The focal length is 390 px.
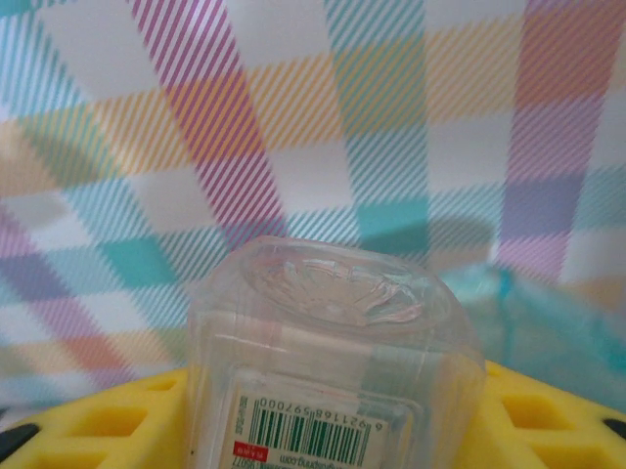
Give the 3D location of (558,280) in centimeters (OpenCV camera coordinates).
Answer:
(34.7, 6.3, 52.9)

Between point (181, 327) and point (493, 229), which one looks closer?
point (493, 229)

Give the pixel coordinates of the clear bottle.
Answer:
[328,332]

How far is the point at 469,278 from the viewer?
0.385 metres

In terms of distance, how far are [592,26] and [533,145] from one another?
0.114 meters

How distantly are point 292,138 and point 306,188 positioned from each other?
6.4cm

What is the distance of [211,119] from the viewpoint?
410 mm

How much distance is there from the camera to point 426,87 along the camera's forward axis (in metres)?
0.383

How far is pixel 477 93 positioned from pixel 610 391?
29.0 centimetres

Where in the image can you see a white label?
(313, 431)

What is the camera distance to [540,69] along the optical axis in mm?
369

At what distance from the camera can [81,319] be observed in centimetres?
61.1

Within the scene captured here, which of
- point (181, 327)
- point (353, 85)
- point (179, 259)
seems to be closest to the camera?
point (353, 85)

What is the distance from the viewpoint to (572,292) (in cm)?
54.2

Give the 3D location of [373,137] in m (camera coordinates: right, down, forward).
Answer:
(0.070, -0.107, 0.415)

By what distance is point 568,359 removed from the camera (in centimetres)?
34.4

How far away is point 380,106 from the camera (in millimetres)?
395

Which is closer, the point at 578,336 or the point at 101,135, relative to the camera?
the point at 578,336

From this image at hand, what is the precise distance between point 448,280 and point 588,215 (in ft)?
0.736
